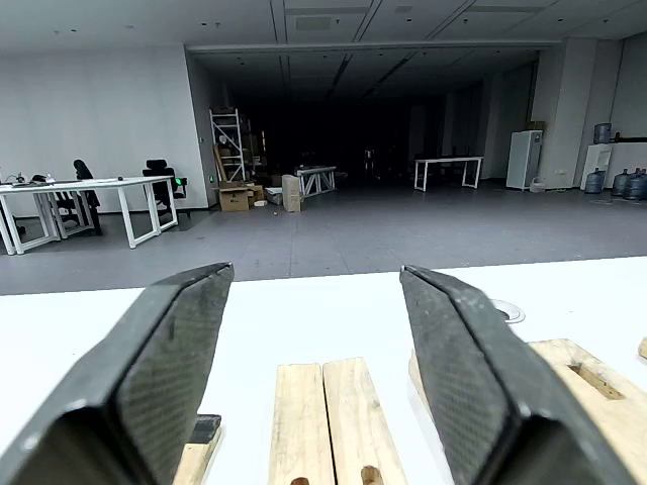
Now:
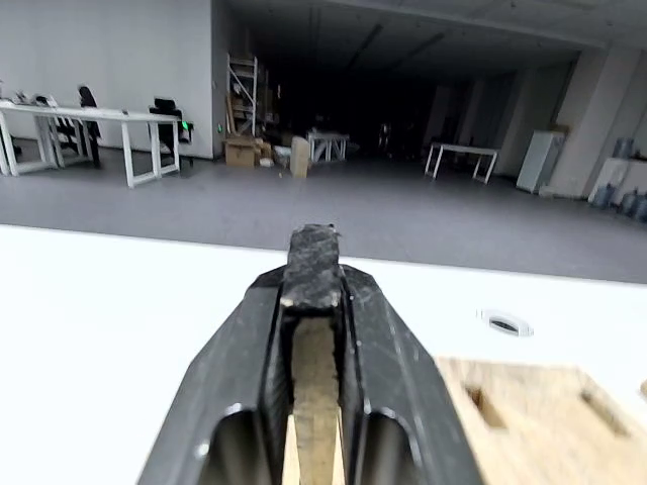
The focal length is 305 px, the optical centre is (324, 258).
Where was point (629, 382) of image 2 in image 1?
[627, 348]
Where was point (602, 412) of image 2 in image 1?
[595, 377]
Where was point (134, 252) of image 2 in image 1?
[131, 300]
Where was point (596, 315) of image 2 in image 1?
[588, 290]
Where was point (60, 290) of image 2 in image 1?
[61, 345]
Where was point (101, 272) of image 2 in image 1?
[100, 323]
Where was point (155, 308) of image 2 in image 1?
hidden
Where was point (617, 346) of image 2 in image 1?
[612, 315]
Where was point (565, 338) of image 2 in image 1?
[558, 316]
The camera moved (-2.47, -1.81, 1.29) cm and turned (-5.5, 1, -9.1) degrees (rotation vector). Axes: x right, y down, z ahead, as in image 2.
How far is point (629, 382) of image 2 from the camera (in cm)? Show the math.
Match in image 1: (627, 348)
Lens distortion: small
Corrected for the turn = (627, 348) rotated by (5.5, -1, 9.1) degrees = (593, 360)
Parallax in x = 593 − 629 = -36 px
Pixels from centre = 593 − 324 = 269 px
Depth = (focal length × move right − pixels from centre × move ahead) ÷ parallax = (305 × (-2.47) − 269 × 1.29) ÷ (-36) = (-753.35 − 347.01) ÷ (-36) = -1100.36 ÷ (-36) = 30.6 cm
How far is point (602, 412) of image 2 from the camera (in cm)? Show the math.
Match in image 1: (595, 377)
Lens distortion: small
Corrected for the turn = (595, 377) rotated by (5.5, -1, 9.1) degrees = (557, 381)
Parallax in x = 557 − 602 = -45 px
Pixels from centre = 557 − 324 = 233 px
Depth = (focal length × move right − pixels from centre × move ahead) ÷ parallax = (305 × (-2.47) − 233 × 1.29) ÷ (-45) = (-753.35 − 300.57) ÷ (-45) = -1053.92 ÷ (-45) = 23.4 cm
